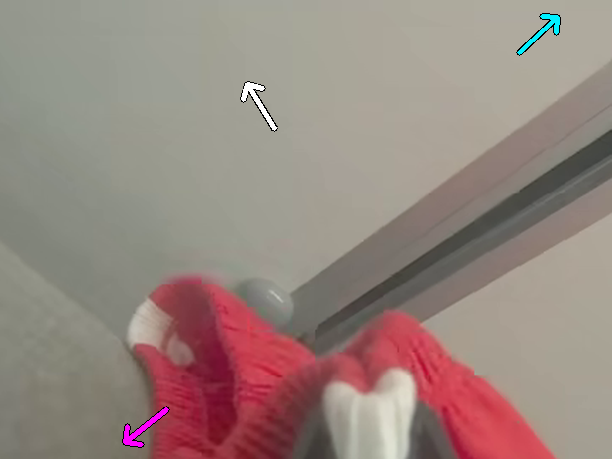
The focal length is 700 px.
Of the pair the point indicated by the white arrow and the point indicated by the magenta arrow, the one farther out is the point indicated by the white arrow.
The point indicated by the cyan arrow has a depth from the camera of 33.6 centimeters.
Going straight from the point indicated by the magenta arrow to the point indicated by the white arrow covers 26.8 centimeters.
